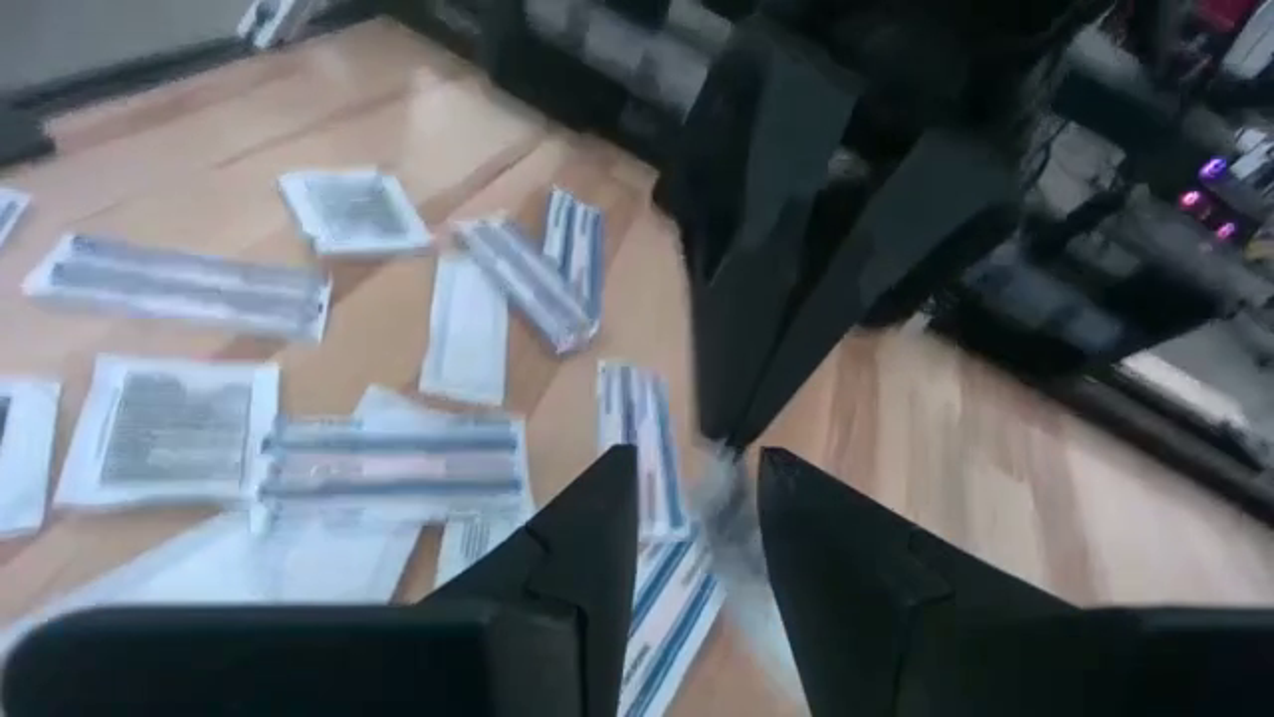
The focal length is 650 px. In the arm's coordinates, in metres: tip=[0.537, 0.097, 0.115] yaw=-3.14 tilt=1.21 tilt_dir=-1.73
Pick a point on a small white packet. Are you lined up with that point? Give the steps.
Small white packet: at (174, 425)
Going straight down, the gripper lands at: (504, 710)
Gap right in the picture ≈ -0.121 m
Gap up in the picture ≈ 0.067 m
Picture right, in the arm's axes = (cos(yaw), sin(yaw)) = (cos(-3.14), sin(-3.14)) = (-1.000, -0.002)
Picture up, in the arm's axes = (-sin(yaw), cos(yaw)) = (0.002, -1.000)
Move = gap right × picture right + gap up × picture up = -0.121 × (-1.000, -0.002) + 0.067 × (0.002, -1.000) = (0.121, -0.067) m
Target = tip + move = (0.537, 0.097) + (0.121, -0.067) = (0.658, 0.030) m
Length of the move = √(0.121² + (-0.067)²) = 0.138 m
Lined up (within 0.02 m)? 0.138 ≥ 0.02, so no
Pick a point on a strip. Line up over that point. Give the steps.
Strip: at (466, 357)
Going straight down, the gripper lands at: (504, 710)
Gap right in the picture ≈ -0.039 m
Gap up in the picture ≈ 0.131 m
Picture right, in the arm's axes = (cos(yaw), sin(yaw)) = (cos(-3.14), sin(-3.14)) = (-1.000, -0.002)
Picture up, in the arm's axes = (-sin(yaw), cos(yaw)) = (0.002, -1.000)
Move = gap right × picture right + gap up × picture up = -0.039 × (-1.000, -0.002) + 0.131 × (0.002, -1.000) = (0.039, -0.131) m
Target = tip + move = (0.537, 0.097) + (0.039, -0.131) = (0.576, -0.034) m
Length of the move = √(0.039² + (-0.131)²) = 0.137 m
Lined up before moving (within 0.02 m)? 0.137 ≥ 0.02, so no
